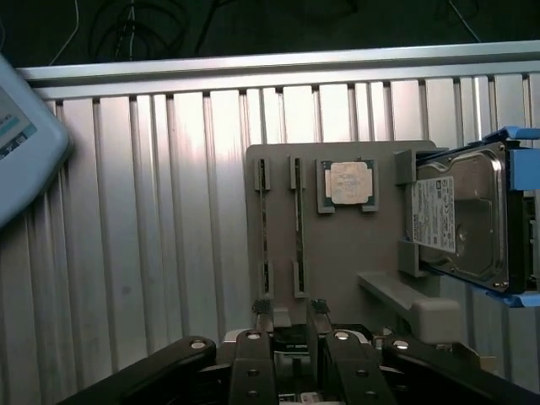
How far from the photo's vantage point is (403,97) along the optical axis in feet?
1.202

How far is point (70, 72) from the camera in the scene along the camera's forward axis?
1.171 ft

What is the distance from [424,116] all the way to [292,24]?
96.2cm

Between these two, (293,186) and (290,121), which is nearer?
(293,186)

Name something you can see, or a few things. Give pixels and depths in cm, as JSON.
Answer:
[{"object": "hard drive", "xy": [460, 216], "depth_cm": 25.4}]

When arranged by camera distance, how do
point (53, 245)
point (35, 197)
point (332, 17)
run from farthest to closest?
point (332, 17)
point (53, 245)
point (35, 197)

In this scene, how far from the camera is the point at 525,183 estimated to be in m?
0.208

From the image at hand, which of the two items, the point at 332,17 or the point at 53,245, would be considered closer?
the point at 53,245

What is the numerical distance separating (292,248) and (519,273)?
0.648 ft

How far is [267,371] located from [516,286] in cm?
20.5

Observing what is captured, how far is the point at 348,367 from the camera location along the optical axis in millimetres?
88

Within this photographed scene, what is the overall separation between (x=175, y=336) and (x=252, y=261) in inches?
4.64

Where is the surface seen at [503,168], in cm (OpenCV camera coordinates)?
(15.2, -2.5, 21.4)

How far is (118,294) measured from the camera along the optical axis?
14.15 inches

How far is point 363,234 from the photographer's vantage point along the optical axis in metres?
0.356

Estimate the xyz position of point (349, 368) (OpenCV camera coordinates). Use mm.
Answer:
(21, 43, 88)

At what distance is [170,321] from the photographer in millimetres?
361

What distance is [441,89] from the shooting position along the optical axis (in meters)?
0.368
